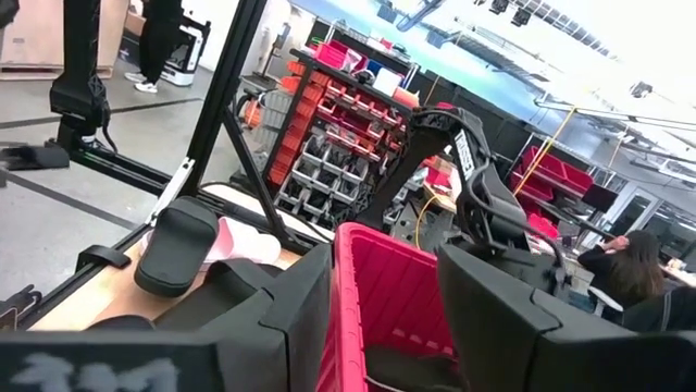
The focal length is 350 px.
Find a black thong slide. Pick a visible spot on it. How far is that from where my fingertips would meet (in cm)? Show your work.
Where the fingertips would meet: pixel (383, 258), depth ≈ 10.9 cm
Black thong slide: pixel (185, 233), depth ≈ 55.8 cm
Ahead = object depth - fingertip depth = 55.8 - 10.9 = 44.9 cm
Right of the fingertips ≈ -27.2 cm
Down from the fingertips ≈ 3.8 cm
Straight-line distance = sqrt(ahead^2 + right^2 + down^2) = sqrt(44.9^2 + (-27.2)^2 + 3.8^2) = 52.6 cm
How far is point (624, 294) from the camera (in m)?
2.267
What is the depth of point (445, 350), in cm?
59.6
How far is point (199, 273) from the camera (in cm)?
56.1
